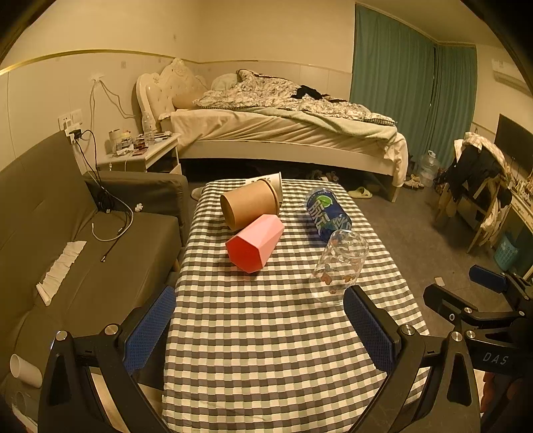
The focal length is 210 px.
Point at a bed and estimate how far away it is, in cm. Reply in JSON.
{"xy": [283, 133], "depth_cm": 129.5}
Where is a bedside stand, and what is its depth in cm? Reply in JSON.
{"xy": [140, 154], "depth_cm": 88.4}
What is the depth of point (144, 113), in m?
1.072
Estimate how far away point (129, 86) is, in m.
0.960
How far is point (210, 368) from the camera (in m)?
0.197
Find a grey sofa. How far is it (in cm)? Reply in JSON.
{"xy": [130, 261], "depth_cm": 56.9}
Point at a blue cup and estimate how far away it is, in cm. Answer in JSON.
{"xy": [328, 213], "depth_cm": 35.1}
